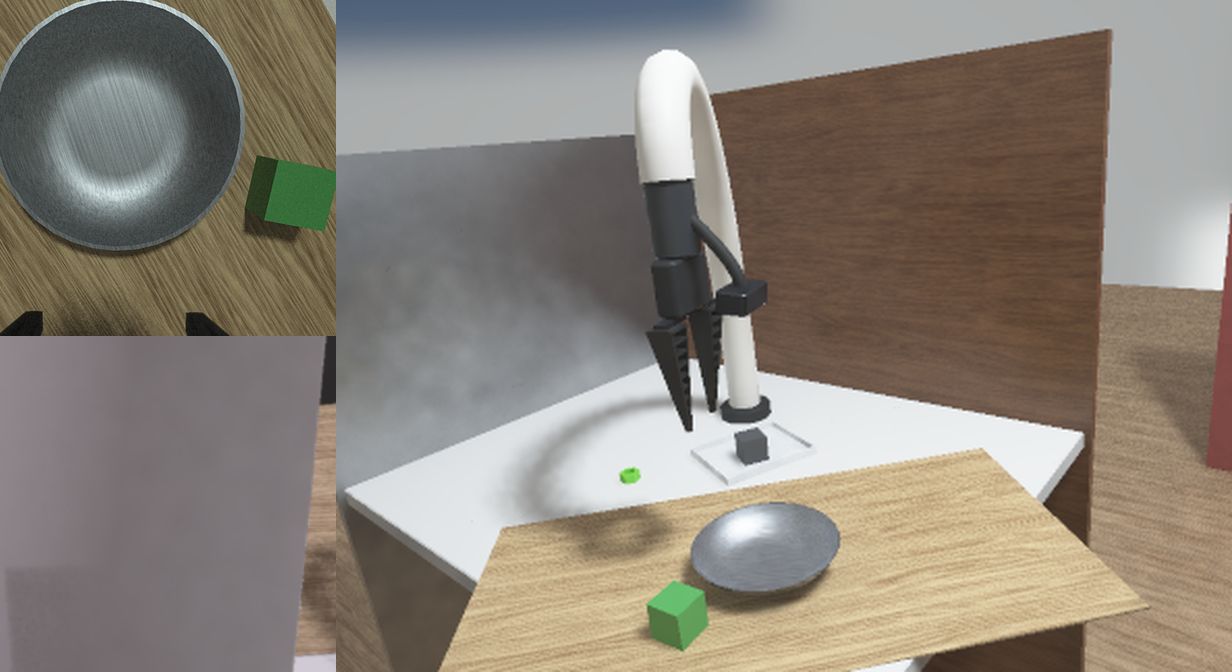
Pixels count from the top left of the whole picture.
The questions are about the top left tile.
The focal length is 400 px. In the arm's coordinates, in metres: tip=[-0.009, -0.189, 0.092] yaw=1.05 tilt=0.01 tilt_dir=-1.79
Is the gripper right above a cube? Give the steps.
Cube: pixel (291, 192)
Going straight down, the gripper lands at: (115, 212)
Offset right in the image ≈ 0.115 m
Offset up in the image ≈ 0.020 m
Image right, in the arm's axes = (cos(yaw), sin(yaw)) = (cos(1.05), sin(1.05)) = (0.498, 0.867)
Image up, in the arm's axes = (-sin(yaw), cos(yaw)) = (-0.867, 0.498)
Move = offset right * image right + offset up * image up = 0.115 * (0.498, 0.867) + 0.020 * (-0.867, 0.498) = (0.040, 0.110) m
Target = tip + move = (-0.009, -0.189) + (0.040, 0.110) = (0.031, -0.079) m
Length of the move = sqrt(0.040^2 + 0.110^2) = 0.117 m
Lined up (within 0.02 m)? 0.117 >= 0.02, so no
